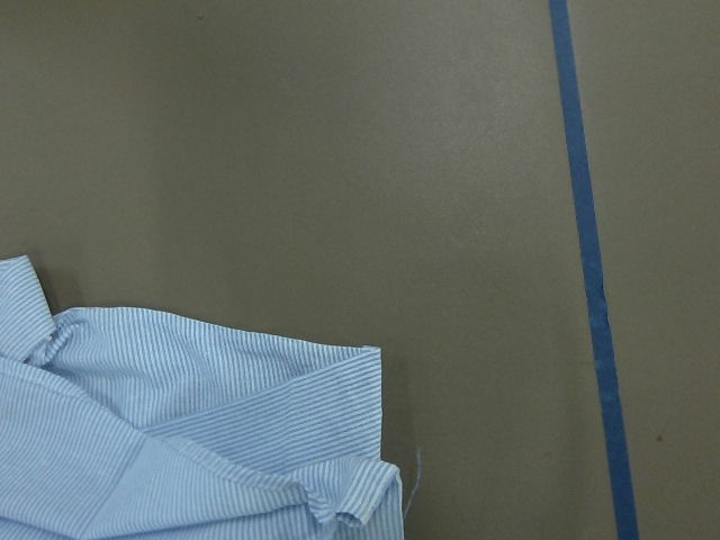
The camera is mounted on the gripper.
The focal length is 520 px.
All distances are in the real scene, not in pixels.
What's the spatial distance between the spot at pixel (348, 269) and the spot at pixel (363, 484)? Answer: 11.0 centimetres
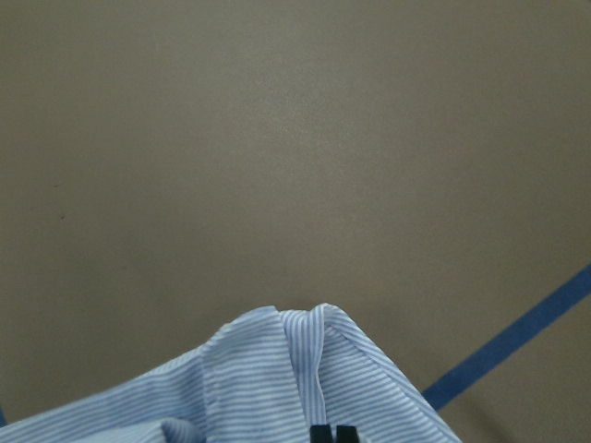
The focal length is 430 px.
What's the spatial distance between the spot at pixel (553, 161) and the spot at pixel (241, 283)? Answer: 17.0 centimetres
